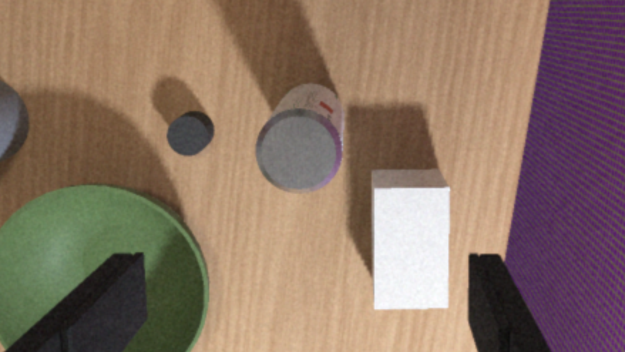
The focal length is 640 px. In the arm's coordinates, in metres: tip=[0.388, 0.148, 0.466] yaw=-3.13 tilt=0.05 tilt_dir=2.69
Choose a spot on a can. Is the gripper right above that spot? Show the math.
Can: pixel (302, 140)
Where the gripper would land: (335, 87)
Gap right in the picture ≈ -0.017 m
Gap up in the picture ≈ -0.016 m
Picture right, in the arm's axes = (cos(yaw), sin(yaw)) = (cos(-3.13), sin(-3.13)) = (-1.000, -0.012)
Picture up, in the arm's axes = (-sin(yaw), cos(yaw)) = (0.012, -1.000)
Move = gap right × picture right + gap up × picture up = -0.017 × (-1.000, -0.012) + (-0.016) × (0.012, -1.000) = (0.017, 0.016) m
Goal = tip + move = (0.388, 0.148) + (0.017, 0.016) = (0.405, 0.164) m
Length of the move = √(0.017² + 0.016²) = 0.023 m
Lined up (within 0.02 m)? 0.023 ≥ 0.02, so no
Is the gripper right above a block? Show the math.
Block: pixel (409, 238)
Where the gripper would land: (335, 87)
Gap right in the picture ≈ 0.055 m
Gap up in the picture ≈ -0.108 m
Picture right, in the arm's axes = (cos(yaw), sin(yaw)) = (cos(-3.13), sin(-3.13)) = (-1.000, -0.012)
Picture up, in the arm's axes = (-sin(yaw), cos(yaw)) = (0.012, -1.000)
Move = gap right × picture right + gap up × picture up = 0.055 × (-1.000, -0.012) + (-0.108) × (0.012, -1.000) = (-0.056, 0.107) m
Goal = tip + move = (0.388, 0.148) + (-0.056, 0.107) = (0.332, 0.255) m
Length of the move = √((-0.056)² + 0.107²) = 0.121 m
Lined up (within 0.02 m)? 0.121 ≥ 0.02, so no
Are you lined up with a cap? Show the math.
Cap: pixel (190, 133)
Where the gripper would land: (335, 87)
Gap right in the picture ≈ -0.111 m
Gap up in the picture ≈ -0.032 m
Picture right, in the arm's axes = (cos(yaw), sin(yaw)) = (cos(-3.13), sin(-3.13)) = (-1.000, -0.012)
Picture up, in the arm's axes = (-sin(yaw), cos(yaw)) = (0.012, -1.000)
Move = gap right × picture right + gap up × picture up = -0.111 × (-1.000, -0.012) + (-0.032) × (0.012, -1.000) = (0.111, 0.033) m
Goal = tip + move = (0.388, 0.148) + (0.111, 0.033) = (0.499, 0.181) m
Length of the move = √(0.111² + 0.033²) = 0.116 m
Lined up (within 0.02 m)? 0.116 ≥ 0.02, so no
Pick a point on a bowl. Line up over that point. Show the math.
Bowl: pixel (76, 247)
Where the gripper would land: (335, 87)
Gap right in the picture ≈ -0.213 m
Gap up in the picture ≈ -0.131 m
Picture right, in the arm's axes = (cos(yaw), sin(yaw)) = (cos(-3.13), sin(-3.13)) = (-1.000, -0.012)
Picture up, in the arm's axes = (-sin(yaw), cos(yaw)) = (0.012, -1.000)
Move = gap right × picture right + gap up × picture up = -0.213 × (-1.000, -0.012) + (-0.131) × (0.012, -1.000) = (0.211, 0.134) m
Goal = tip + move = (0.388, 0.148) + (0.211, 0.134) = (0.599, 0.282) m
Length of the move = √(0.211² + 0.134²) = 0.250 m
Lined up to begin with (within 0.02 m)? 0.250 ≥ 0.02, so no
